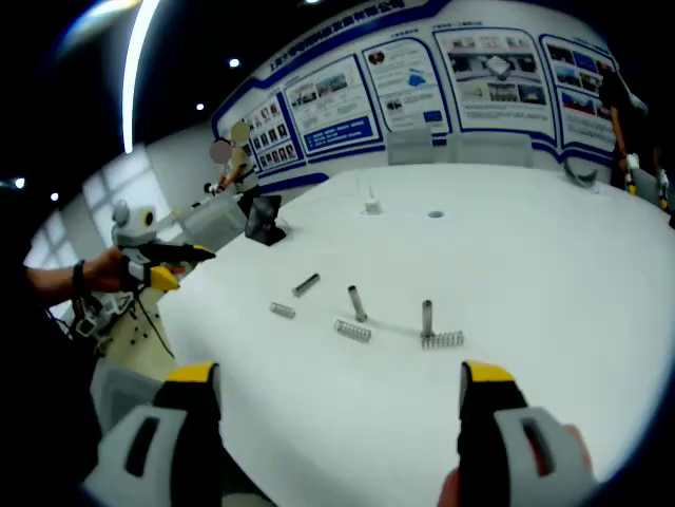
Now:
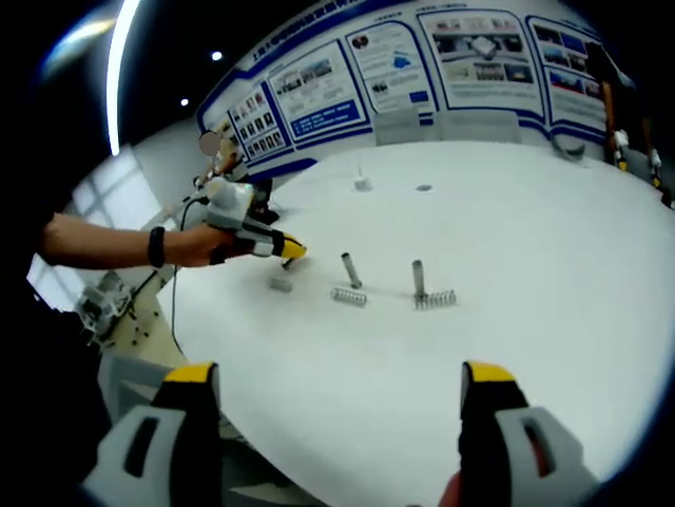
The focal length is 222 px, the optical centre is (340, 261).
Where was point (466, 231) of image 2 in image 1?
[478, 265]
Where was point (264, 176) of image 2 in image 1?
[274, 188]
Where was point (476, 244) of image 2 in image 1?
[487, 279]
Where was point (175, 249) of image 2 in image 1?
moved
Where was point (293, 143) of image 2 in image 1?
[306, 156]
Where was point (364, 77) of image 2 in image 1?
[379, 94]
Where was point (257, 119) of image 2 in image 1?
[271, 130]
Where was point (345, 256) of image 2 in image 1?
[352, 288]
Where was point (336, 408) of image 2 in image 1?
[333, 444]
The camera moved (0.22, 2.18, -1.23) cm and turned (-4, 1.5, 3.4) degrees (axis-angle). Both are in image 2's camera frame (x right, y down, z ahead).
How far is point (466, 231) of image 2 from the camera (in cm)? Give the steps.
In image 1: (478, 265)
Lens distortion: too large to triangulate
Depth ≈ 33.3 cm
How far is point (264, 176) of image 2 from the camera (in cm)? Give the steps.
In image 1: (274, 188)
Lens distortion: too large to triangulate
Depth ≈ 347.7 cm
